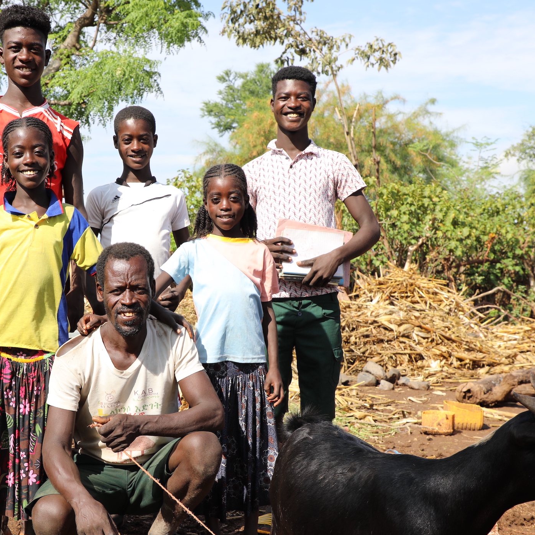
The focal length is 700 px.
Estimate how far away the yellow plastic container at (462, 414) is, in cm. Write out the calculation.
Endpoints: (443, 409), (482, 409)
Real span ≈ 35.6 cm
Span in pixels = 482 − 443 = 39 px
Distance = focal length × real span ÷ span in pixels = 700 × 35.6 ÷ 39 = 639.0 cm
